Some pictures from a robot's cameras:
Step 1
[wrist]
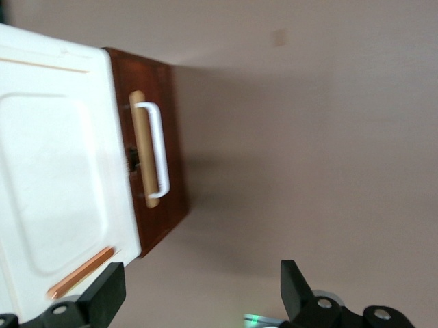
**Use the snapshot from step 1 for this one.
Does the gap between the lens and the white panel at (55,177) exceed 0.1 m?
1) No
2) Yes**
2)

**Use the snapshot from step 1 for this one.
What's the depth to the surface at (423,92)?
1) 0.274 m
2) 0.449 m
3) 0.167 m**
2)

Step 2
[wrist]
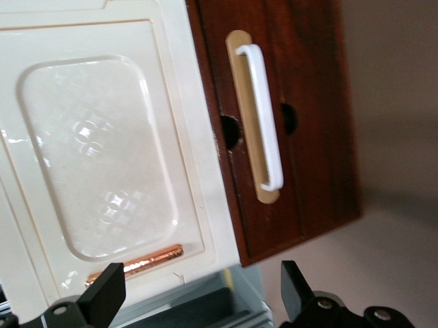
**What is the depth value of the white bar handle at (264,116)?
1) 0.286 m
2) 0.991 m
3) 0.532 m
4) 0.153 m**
1)

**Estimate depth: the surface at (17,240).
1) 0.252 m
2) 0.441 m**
1)

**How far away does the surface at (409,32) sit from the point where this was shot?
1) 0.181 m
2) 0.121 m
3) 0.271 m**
3)

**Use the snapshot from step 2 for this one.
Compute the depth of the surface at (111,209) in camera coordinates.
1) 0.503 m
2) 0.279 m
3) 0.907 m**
2)

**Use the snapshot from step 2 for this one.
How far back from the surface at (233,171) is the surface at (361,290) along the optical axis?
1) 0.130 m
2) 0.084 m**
1)

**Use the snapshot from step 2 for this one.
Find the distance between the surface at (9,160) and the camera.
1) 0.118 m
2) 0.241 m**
2)

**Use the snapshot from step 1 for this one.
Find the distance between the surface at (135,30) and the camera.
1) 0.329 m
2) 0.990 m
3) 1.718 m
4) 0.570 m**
4)

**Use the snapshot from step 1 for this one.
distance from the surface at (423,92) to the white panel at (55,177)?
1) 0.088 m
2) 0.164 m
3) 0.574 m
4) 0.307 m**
3)

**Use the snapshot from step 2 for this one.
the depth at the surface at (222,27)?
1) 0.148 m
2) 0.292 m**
2)

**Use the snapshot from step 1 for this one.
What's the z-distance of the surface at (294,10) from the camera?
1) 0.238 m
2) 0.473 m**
2)

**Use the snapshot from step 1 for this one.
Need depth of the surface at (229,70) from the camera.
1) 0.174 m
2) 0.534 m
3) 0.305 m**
2)

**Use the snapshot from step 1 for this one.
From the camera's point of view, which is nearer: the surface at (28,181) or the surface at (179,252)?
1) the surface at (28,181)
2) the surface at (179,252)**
1)

